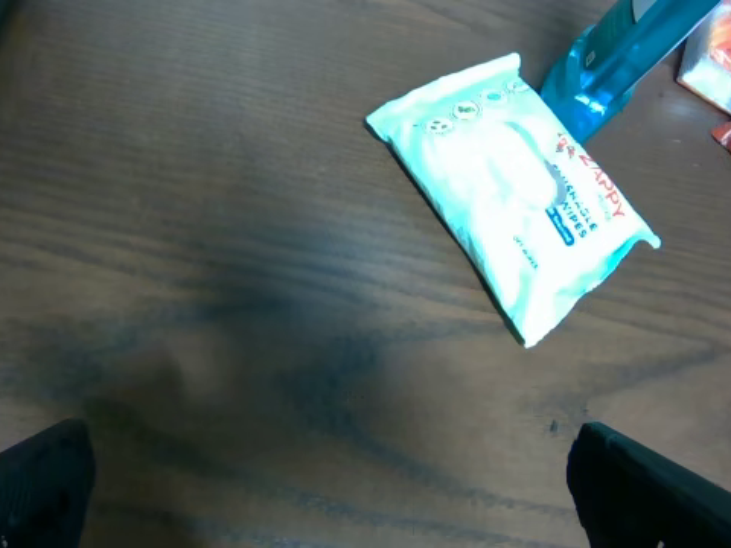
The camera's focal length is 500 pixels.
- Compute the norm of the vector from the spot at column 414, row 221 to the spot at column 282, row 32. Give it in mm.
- 124 mm
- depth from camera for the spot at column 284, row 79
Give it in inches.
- 9.6 in
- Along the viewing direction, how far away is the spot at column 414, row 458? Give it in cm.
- 19.0 cm
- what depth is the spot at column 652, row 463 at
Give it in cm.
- 7.8 cm
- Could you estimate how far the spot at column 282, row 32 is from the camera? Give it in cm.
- 25.6 cm
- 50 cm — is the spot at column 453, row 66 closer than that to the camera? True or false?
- True
